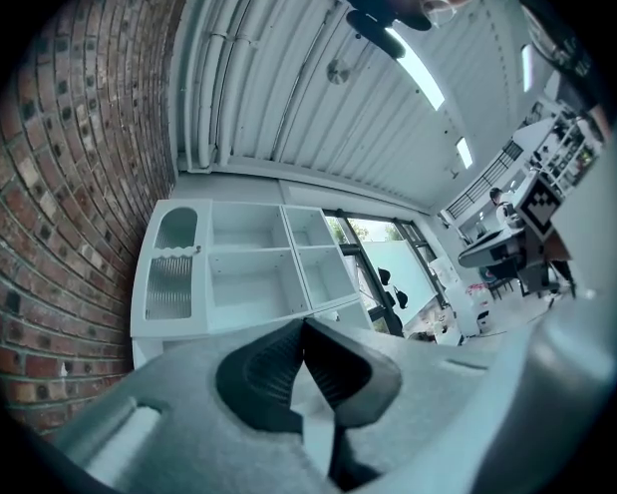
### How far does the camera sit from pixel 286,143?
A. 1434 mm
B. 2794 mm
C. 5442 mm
A

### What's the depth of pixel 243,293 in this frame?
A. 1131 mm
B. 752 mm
B

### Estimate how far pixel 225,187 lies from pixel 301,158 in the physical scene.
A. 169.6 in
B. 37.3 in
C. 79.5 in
B

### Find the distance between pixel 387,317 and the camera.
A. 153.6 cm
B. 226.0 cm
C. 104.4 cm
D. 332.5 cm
A

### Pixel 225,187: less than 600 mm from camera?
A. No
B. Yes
A

